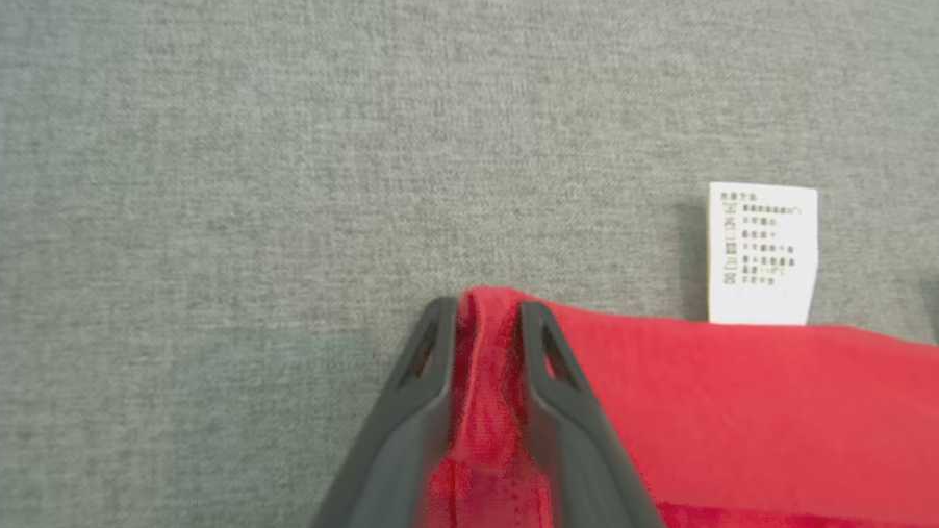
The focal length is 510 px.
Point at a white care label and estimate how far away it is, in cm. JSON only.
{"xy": [761, 216], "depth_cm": 10.7}
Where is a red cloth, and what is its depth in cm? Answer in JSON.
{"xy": [891, 479], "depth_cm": 10.7}
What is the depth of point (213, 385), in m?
0.092
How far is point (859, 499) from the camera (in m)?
0.105
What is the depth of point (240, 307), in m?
0.095
